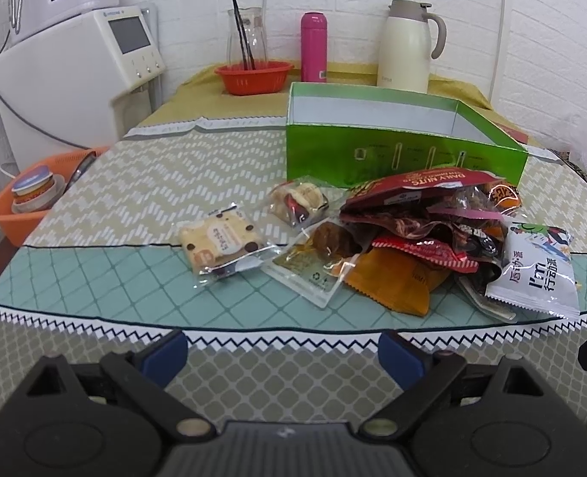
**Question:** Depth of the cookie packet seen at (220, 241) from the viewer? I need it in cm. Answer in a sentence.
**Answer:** Its depth is about 24.3 cm.

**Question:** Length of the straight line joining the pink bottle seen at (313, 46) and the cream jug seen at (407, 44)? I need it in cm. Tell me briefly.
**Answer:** 22.3 cm

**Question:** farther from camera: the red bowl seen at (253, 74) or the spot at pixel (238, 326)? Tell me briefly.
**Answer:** Looks like the red bowl seen at (253, 74).

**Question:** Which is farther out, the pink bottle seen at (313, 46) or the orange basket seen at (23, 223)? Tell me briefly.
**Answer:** The pink bottle, by depth.

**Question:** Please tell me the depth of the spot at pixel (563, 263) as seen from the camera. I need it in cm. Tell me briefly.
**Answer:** Maybe 17.9 cm.

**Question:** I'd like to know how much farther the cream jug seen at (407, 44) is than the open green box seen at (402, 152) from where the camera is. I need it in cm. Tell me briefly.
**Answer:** About 31.5 cm.

